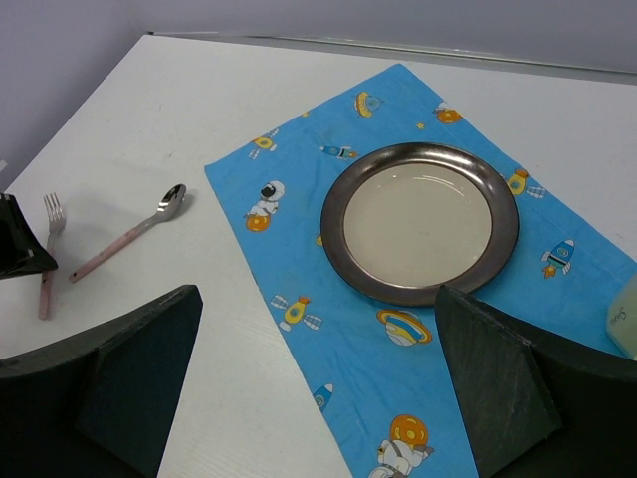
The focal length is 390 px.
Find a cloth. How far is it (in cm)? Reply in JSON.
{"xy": [299, 248], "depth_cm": 50.0}
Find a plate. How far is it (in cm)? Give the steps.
Position in the image: (418, 221)
Edges: (320, 224), (518, 224)
Span in pixels = 518 - 320 = 198 px
Physical span: about 22.1 cm
Distance from the camera = focal length * physical span / span in pixels = 390 * 22.1 / 198 = 43.5 cm
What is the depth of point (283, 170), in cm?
57.2
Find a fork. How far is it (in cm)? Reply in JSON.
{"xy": [45, 295], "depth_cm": 54.8}
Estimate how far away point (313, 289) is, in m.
0.467
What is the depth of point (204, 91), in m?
0.710
